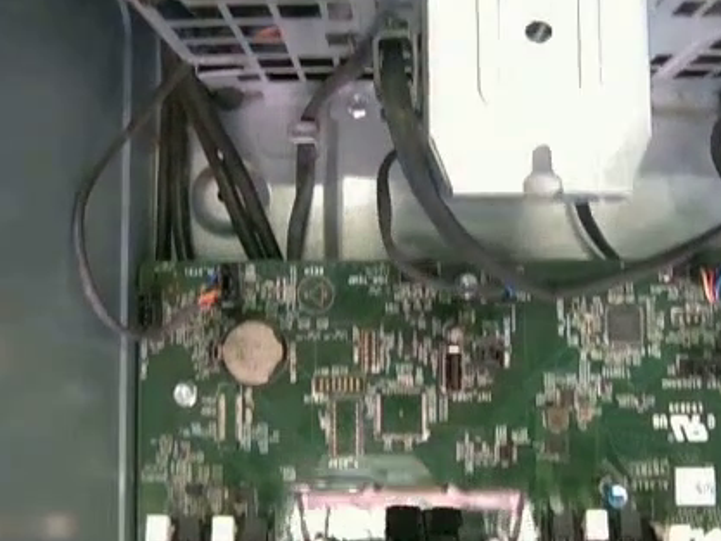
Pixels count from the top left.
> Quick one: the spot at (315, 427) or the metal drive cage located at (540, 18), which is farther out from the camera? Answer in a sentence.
In this photo, of the metal drive cage located at (540, 18) and the spot at (315, 427), the more distant one is the spot at (315, 427).
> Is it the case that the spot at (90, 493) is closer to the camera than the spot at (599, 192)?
no
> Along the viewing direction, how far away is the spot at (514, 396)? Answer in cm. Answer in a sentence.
From the viewpoint of this photo, the spot at (514, 396) is 22.5 centimeters away.
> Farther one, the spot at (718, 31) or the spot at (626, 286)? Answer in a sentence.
Of the spot at (718, 31) and the spot at (626, 286), the one farther from the camera is the spot at (626, 286).
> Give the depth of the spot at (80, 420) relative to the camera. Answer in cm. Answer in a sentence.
The estimated depth of the spot at (80, 420) from the camera is 19.7 centimeters.
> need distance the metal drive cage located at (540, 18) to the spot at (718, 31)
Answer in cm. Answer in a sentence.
The real-world distance between the metal drive cage located at (540, 18) and the spot at (718, 31) is approximately 7.8 centimeters.
